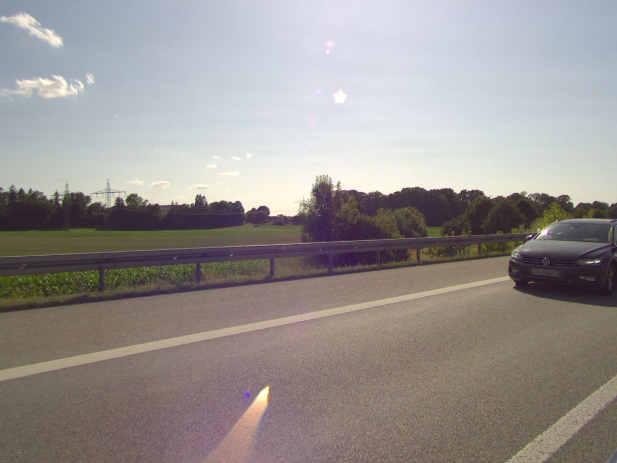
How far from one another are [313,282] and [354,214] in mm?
32160

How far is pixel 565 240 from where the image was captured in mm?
9535

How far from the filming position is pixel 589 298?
8.18 meters

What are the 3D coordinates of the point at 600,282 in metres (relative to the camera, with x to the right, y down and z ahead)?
(5.55, 0.92, 8.71)

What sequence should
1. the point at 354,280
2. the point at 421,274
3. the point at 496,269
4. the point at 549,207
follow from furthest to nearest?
1. the point at 549,207
2. the point at 496,269
3. the point at 421,274
4. the point at 354,280

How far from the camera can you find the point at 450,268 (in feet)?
40.0

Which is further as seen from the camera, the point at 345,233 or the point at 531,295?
the point at 345,233

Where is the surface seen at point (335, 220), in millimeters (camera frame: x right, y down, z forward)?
(2545, -1057, 42124)

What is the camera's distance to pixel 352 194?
46.9 metres

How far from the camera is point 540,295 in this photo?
27.6ft

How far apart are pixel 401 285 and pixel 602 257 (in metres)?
3.84

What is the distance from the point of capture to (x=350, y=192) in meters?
47.1

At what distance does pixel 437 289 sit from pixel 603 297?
284 centimetres

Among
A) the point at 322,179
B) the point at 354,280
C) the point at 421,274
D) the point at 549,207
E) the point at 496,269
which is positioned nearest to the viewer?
the point at 354,280

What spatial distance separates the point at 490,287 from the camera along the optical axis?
9.15m

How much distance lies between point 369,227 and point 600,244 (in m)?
33.9

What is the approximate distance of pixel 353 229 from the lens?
43265 mm

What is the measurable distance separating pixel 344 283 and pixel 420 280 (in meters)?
1.77

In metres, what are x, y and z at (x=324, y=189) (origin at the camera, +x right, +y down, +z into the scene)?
(1.59, -3.85, 42.04)

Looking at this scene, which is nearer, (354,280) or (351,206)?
(354,280)

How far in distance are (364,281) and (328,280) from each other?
0.78m

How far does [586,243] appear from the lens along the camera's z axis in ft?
30.0

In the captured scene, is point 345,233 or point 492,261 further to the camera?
point 345,233
